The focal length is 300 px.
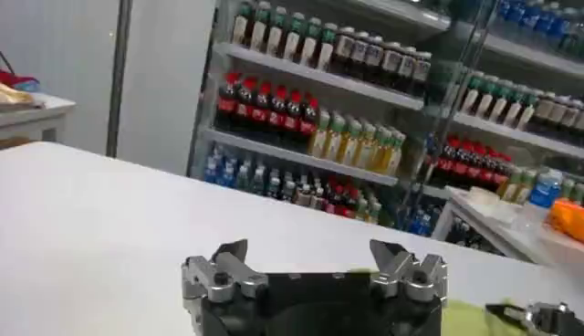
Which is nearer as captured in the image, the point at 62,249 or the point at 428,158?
the point at 62,249

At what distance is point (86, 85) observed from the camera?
1.775 metres

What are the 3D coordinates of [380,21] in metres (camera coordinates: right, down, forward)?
(0.426, -0.727, 1.450)

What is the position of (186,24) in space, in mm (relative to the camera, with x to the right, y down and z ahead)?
(-606, -840, 1705)

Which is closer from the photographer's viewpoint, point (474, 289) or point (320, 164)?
point (474, 289)

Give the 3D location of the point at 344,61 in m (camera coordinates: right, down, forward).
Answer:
(0.221, -0.473, 1.292)

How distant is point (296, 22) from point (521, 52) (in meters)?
0.995

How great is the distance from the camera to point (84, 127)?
184.4cm

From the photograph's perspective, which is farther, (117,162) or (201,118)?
(201,118)

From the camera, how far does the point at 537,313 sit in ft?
1.095

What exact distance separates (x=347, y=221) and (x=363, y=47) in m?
0.911

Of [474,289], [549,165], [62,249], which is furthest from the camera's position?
[549,165]

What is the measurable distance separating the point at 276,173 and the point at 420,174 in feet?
2.133

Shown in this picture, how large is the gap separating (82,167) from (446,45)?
136.7cm

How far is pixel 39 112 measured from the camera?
2.474 feet

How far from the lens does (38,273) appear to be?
0.306 meters

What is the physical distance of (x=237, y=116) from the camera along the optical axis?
1.306 meters

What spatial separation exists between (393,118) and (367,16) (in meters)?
0.516

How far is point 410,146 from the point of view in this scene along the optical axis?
1.357 meters

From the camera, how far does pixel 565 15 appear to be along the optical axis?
132.1cm

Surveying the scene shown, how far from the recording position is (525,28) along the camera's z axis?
1.321 metres

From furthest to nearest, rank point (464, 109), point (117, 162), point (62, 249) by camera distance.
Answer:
point (464, 109), point (117, 162), point (62, 249)

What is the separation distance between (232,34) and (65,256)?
1.113 meters
